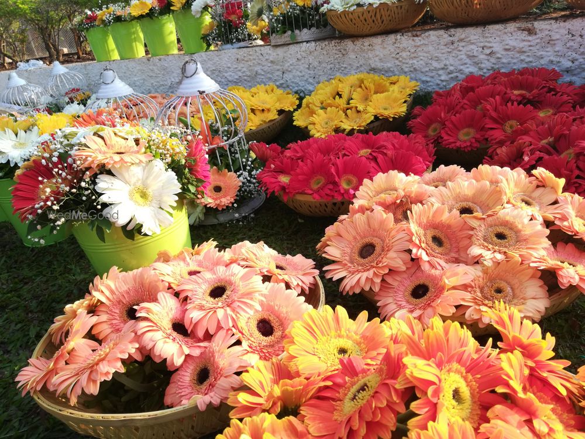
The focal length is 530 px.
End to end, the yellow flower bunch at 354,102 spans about 13.8 in.
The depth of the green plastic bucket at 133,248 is 37.6 in.
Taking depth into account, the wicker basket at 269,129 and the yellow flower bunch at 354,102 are 10.3 in apart.
